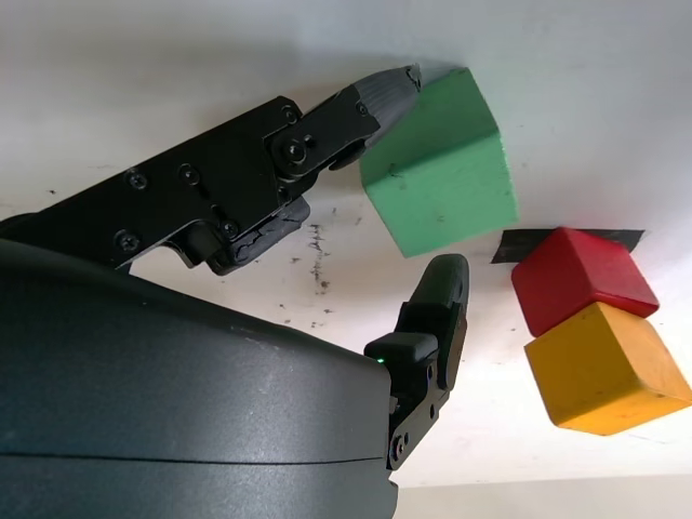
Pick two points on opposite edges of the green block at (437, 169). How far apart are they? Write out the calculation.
Physical size ≈ 4.8 cm
Opposite edges: (372, 202), (499, 139)
Size in pixels = √((499 − 372)² + (202 − 139)²) = 142 px
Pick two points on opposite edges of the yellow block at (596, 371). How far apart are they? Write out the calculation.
Physical size ≈ 6.4 cm
Opposite edges: (541, 392), (664, 346)
Size in pixels = √((664 − 541)² + (392 − 346)²) = 131 px
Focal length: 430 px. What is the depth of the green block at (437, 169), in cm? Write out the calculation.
Depth = focal length × physical size / size in pixels = 430 × 4.8 / 142 = 14.5 cm
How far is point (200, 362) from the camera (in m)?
0.06
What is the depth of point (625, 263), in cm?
23.3
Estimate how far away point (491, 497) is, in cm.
80.3
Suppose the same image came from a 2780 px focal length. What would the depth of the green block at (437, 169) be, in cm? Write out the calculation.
Depth = focal length × physical size / size in pixels = 2780 × 4.8 / 142 = 94.0 cm
